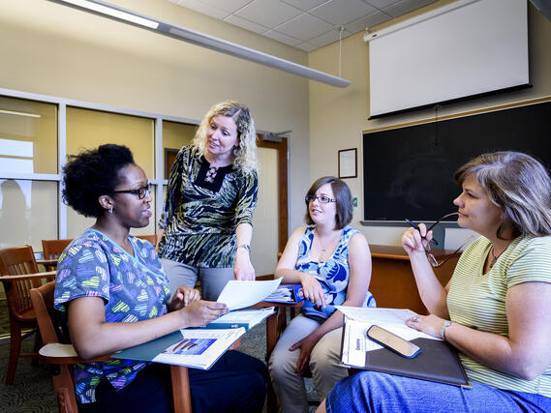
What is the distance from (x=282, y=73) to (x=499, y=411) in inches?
198

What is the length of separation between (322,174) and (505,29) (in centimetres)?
273

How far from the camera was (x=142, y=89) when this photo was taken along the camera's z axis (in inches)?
157

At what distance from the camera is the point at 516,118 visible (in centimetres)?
343

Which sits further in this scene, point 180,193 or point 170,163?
point 170,163

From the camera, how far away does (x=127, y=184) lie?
3.87 feet

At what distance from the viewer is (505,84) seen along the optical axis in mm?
3419

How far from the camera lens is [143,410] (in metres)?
0.99

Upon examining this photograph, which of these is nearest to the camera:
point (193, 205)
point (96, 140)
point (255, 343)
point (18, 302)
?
point (193, 205)

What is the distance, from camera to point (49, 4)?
3456 millimetres

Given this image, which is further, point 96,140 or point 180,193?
point 96,140

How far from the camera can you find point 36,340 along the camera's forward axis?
2565 millimetres

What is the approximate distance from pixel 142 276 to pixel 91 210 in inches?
10.4

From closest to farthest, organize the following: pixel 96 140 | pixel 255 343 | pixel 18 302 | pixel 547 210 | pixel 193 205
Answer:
pixel 547 210 < pixel 193 205 < pixel 18 302 < pixel 255 343 < pixel 96 140

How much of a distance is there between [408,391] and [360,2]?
4340mm

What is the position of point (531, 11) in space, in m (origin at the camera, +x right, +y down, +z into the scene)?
(2.40, -1.84, 3.34)

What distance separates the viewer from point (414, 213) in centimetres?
417

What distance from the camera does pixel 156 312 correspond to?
119cm

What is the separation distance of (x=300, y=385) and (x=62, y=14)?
3.90m

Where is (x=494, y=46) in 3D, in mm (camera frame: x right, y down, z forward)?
(2128, -1553, 3468)

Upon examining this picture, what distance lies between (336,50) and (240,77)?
57.3 inches

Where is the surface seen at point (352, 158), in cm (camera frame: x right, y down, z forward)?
(105, -65, 488)

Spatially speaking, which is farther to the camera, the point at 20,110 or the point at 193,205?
the point at 20,110
